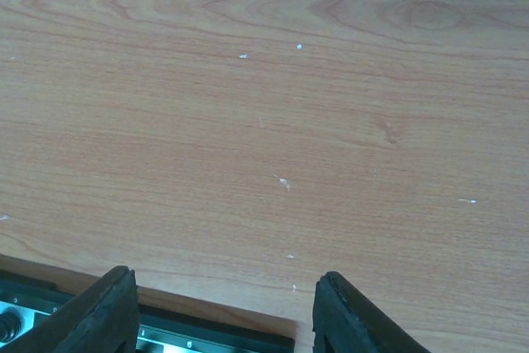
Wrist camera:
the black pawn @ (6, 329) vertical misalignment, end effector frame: 14 centimeters down
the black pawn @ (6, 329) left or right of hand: left
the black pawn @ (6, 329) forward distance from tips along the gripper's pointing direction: 10 centimeters
